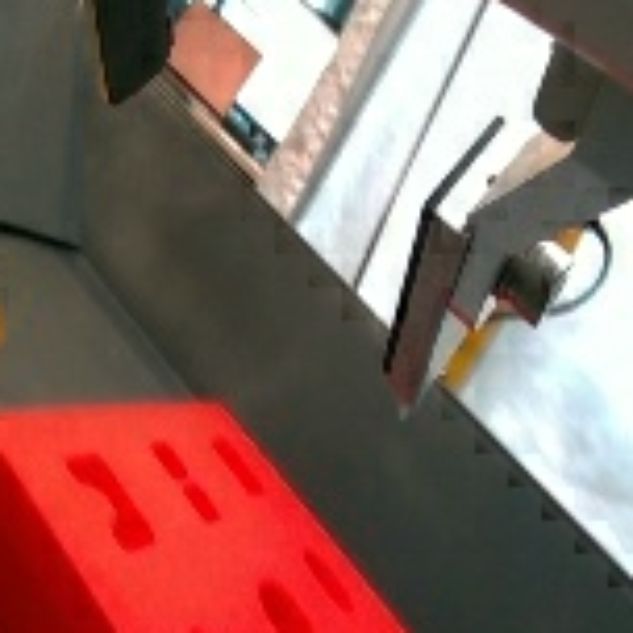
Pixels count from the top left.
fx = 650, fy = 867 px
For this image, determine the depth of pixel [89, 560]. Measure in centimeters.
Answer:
Around 24.2 cm
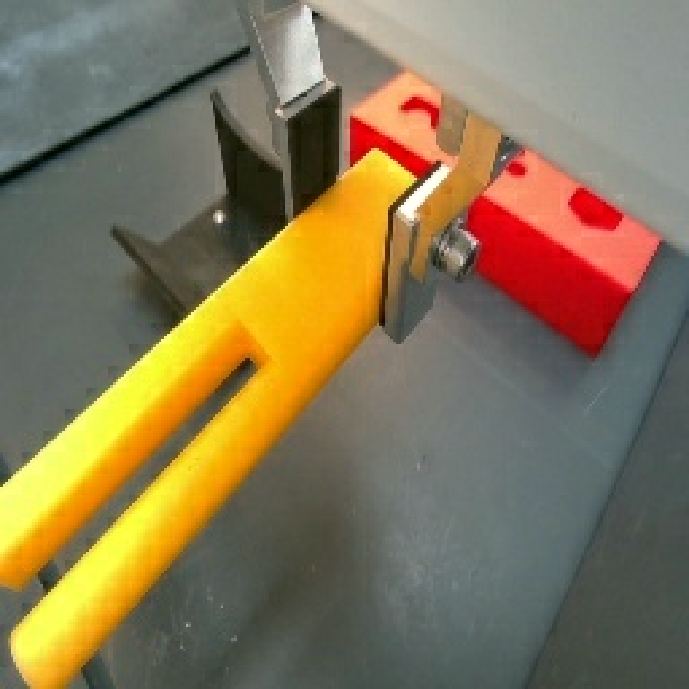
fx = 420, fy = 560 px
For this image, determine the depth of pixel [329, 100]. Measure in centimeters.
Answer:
Around 14.4 cm
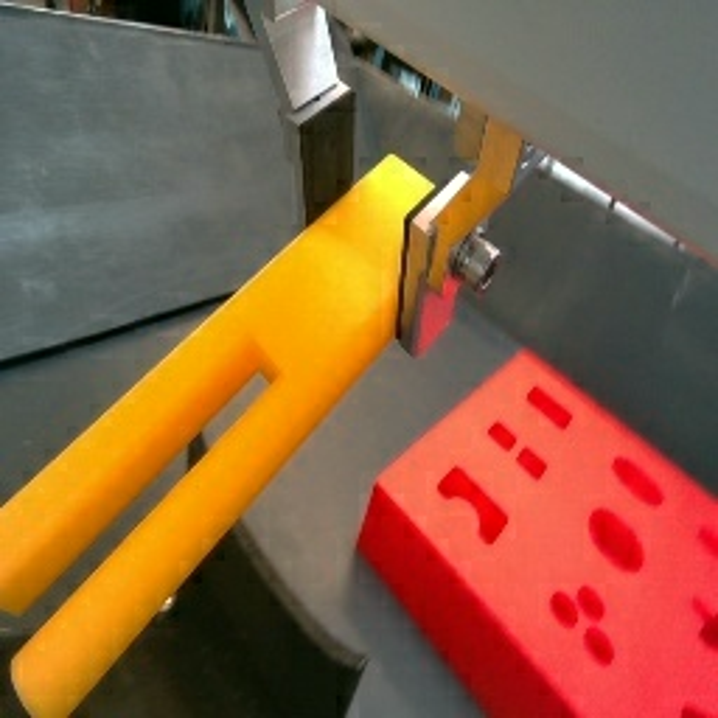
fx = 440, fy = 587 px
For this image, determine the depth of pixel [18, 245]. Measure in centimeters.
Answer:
Around 32.5 cm
